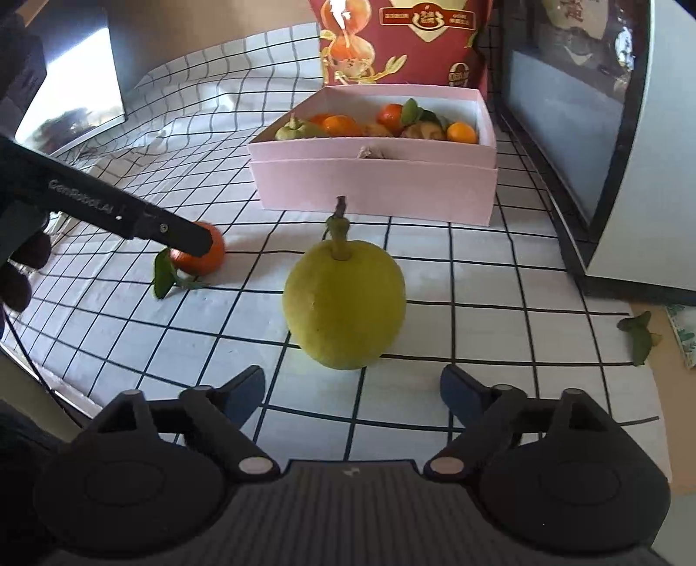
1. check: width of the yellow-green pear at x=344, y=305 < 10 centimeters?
yes
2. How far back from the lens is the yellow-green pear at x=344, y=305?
I'd estimate 5.2 inches.
